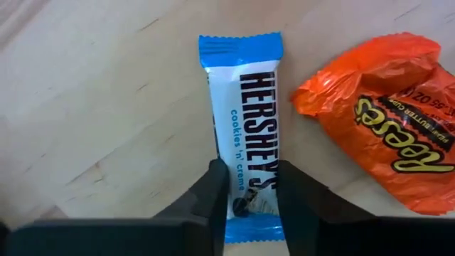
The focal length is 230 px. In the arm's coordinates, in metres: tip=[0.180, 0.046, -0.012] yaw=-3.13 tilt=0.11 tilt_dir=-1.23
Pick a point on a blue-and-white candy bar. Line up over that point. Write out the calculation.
Blue-and-white candy bar: pixel (245, 121)
Spot straight below the gripper: (250, 170)
Error right in the image ~ -0.003 m
Error up in the image ~ 0.027 m
Image right, in the arm's axes = (cos(yaw), sin(yaw)) = (cos(-3.13), sin(-3.13)) = (-1.000, -0.012)
Image up, in the arm's axes = (-sin(yaw), cos(yaw)) = (0.012, -1.000)
Move = error right * image right + error up * image up = -0.003 * (-1.000, -0.012) + 0.027 * (0.012, -1.000) = (0.003, -0.027) m
Target = tip + move = (0.180, 0.046) + (0.003, -0.027) = (0.183, 0.019) m
Length of the move = sqrt(0.003**2 + (-0.027)**2) = 0.027 m
Lined up already (within 0.02 m)? 0.027 >= 0.02, so no
